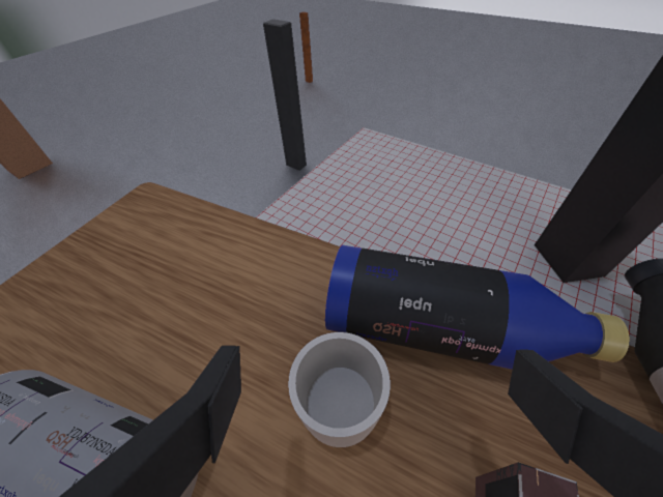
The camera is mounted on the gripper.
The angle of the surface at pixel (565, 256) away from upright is 0 deg.
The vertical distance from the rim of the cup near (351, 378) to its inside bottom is 4.3 centimeters.
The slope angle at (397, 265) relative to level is 9 deg.
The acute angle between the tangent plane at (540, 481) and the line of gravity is 90 deg.
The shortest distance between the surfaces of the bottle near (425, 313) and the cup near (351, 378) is 0.9 centimeters.
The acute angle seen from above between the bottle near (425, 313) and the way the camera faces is 74 deg.
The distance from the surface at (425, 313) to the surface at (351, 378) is 7.4 centimeters.
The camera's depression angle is 49 deg.
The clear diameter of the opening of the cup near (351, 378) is 5.0 centimeters.
